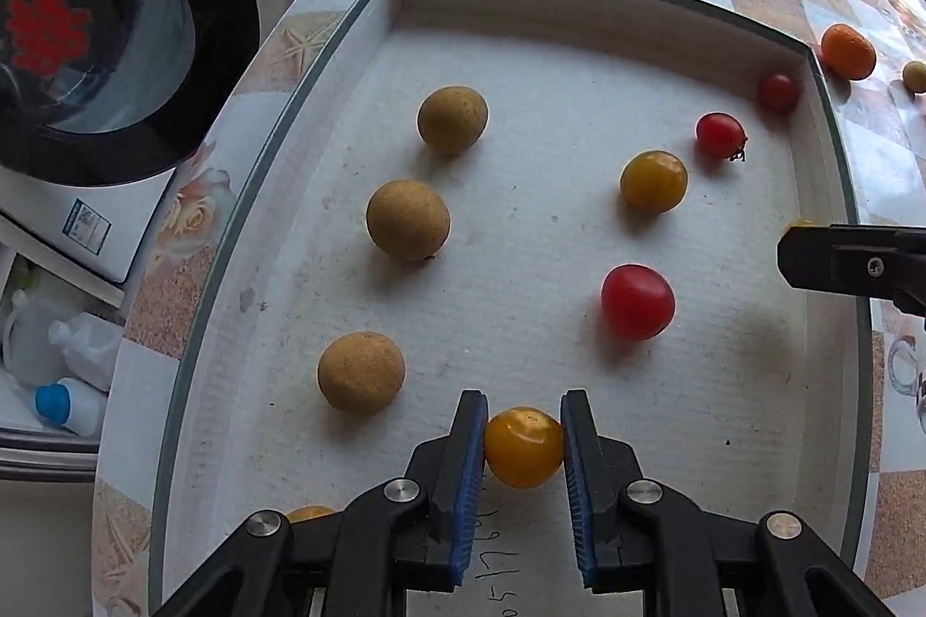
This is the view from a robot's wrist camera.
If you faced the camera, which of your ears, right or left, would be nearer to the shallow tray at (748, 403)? left
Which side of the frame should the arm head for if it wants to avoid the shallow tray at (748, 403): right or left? left
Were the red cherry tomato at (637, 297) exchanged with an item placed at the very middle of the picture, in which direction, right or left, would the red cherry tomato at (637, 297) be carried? left
